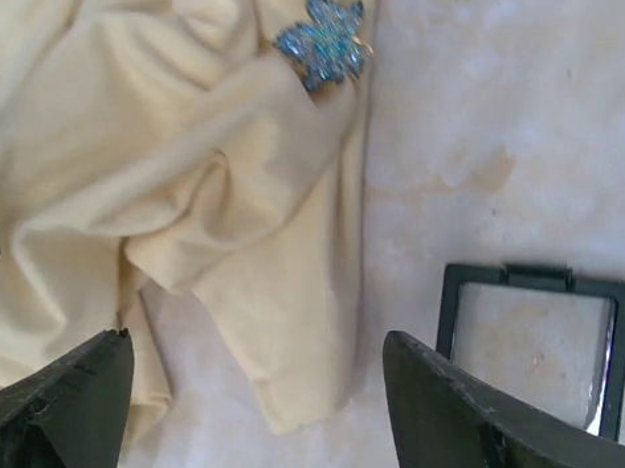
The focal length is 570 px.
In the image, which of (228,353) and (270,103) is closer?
(270,103)

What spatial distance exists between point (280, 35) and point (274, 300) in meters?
0.117

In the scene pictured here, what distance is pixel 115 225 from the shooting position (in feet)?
0.760

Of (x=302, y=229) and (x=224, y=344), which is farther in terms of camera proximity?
(x=224, y=344)

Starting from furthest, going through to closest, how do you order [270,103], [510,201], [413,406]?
[510,201] → [270,103] → [413,406]

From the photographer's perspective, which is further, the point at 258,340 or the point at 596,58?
the point at 258,340

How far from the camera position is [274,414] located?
261 mm

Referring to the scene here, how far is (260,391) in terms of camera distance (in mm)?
265

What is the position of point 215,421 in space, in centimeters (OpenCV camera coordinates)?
(-4.8, 9.3, 27.6)

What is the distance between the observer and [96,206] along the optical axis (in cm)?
22.3

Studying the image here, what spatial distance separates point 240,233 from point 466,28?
0.129 metres

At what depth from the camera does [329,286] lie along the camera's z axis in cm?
25.1

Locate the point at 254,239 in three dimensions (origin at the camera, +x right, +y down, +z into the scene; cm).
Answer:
(-2.7, 0.3, 26.0)

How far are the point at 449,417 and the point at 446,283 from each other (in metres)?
0.150

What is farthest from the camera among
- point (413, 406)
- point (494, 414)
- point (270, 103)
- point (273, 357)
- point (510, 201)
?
point (273, 357)

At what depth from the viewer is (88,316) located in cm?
24.5

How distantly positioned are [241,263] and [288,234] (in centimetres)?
3.1

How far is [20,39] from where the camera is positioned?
11.91 inches

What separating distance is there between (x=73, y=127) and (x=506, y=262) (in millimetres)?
187

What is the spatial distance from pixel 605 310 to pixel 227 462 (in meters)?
0.181

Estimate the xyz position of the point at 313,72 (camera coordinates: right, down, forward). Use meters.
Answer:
(0.000, -0.068, 0.244)

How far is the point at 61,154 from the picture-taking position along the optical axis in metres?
0.234

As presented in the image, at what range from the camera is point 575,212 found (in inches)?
9.24
